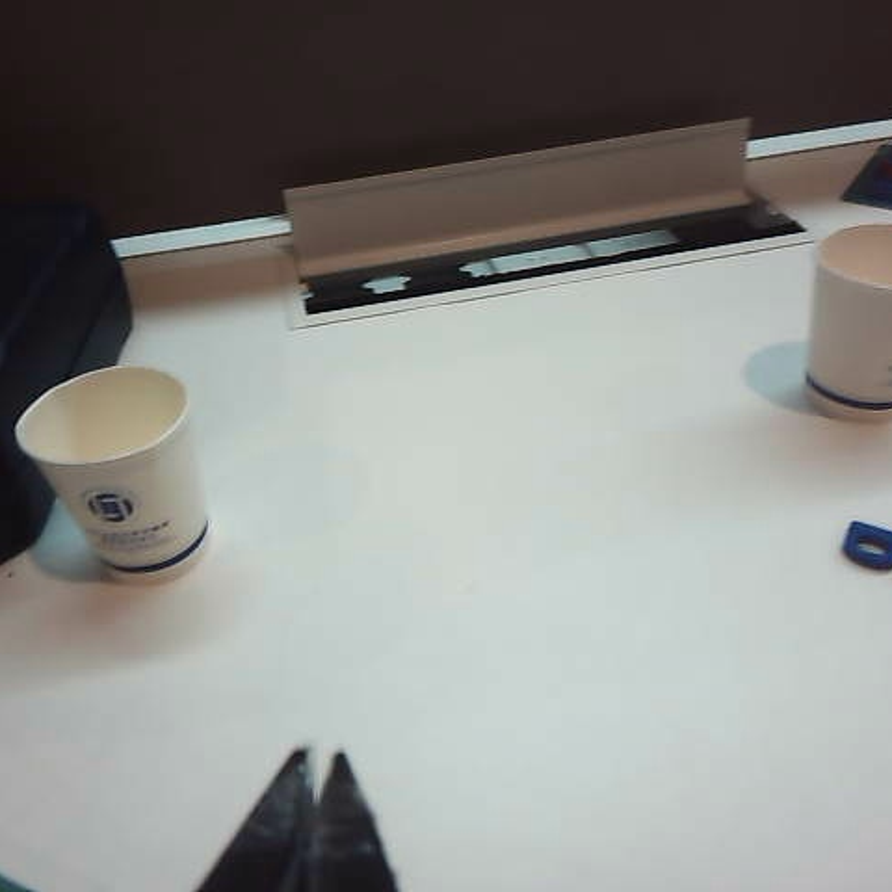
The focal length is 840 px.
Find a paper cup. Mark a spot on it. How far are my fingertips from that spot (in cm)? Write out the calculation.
Where the fingertips would meet: at (316, 786), depth ≈ 9.5 cm
Paper cup: at (104, 435), depth ≈ 40.0 cm
Ahead = object depth - fingertip depth = 40.0 - 9.5 = 30.5 cm
Right of the fingertips ≈ -13.0 cm
Down from the fingertips ≈ -4.4 cm
Total distance = √(ahead² + right² + down²) = √(30.5² + (-13.0)² + (-4.4)²) = 33.4 cm
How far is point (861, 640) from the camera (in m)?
0.34
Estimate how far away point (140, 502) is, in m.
0.36
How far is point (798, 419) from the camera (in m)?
0.46
